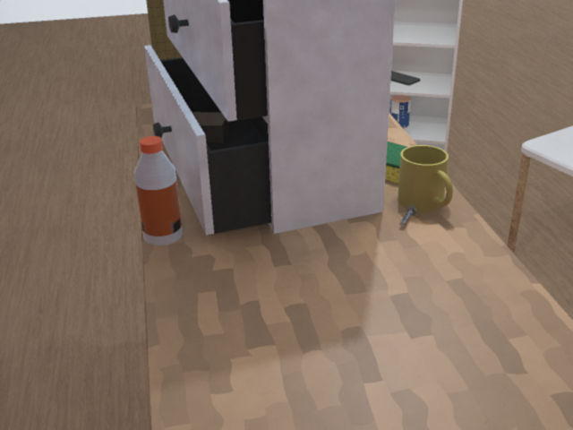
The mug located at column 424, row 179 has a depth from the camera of 1036 mm.
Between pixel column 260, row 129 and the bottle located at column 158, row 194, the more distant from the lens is pixel column 260, row 129.
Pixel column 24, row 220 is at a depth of 2781 mm.
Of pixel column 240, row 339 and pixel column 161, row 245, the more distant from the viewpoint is pixel column 161, row 245.
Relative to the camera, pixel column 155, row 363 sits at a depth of 784 mm.
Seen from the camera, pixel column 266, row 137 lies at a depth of 1267 mm.
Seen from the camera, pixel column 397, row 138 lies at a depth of 1300 mm.
